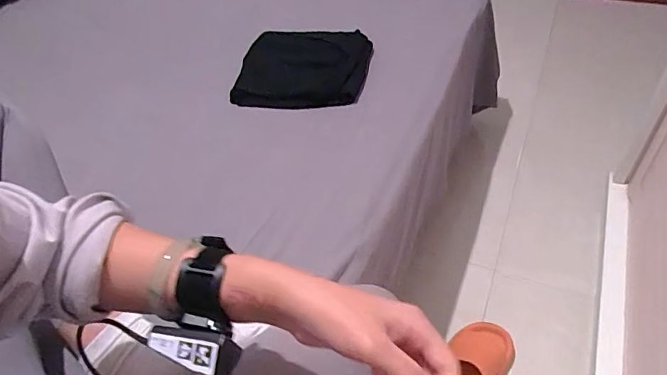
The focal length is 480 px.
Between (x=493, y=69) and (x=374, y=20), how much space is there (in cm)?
38.0

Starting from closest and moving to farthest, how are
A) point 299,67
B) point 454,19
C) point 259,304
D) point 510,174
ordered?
point 259,304 < point 299,67 < point 454,19 < point 510,174

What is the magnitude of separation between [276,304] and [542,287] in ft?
3.209

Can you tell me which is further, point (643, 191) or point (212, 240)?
point (643, 191)

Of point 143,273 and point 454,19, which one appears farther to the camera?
point 454,19

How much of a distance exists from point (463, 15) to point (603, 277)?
2.409ft

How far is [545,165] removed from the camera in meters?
1.473

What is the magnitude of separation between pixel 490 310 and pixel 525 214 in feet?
1.069

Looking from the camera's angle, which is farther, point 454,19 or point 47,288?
point 454,19

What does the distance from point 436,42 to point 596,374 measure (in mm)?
925

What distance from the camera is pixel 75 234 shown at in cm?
37.9

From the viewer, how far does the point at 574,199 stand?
4.354ft

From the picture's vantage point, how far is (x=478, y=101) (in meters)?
1.391

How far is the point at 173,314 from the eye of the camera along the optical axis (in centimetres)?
38.4

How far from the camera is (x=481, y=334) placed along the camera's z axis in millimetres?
987

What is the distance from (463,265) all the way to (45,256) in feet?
3.174

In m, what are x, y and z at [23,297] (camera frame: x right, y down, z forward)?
(-0.230, 0.082, 0.359)

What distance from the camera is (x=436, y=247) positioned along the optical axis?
1.236 m

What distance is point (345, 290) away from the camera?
352 mm

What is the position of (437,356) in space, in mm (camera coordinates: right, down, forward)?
(73, 119, 339)

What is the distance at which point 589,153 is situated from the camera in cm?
143.1

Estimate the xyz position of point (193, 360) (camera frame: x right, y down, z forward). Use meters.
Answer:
(-0.104, 0.129, 0.361)

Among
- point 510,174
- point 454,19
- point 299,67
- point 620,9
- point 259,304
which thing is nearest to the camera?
point 259,304
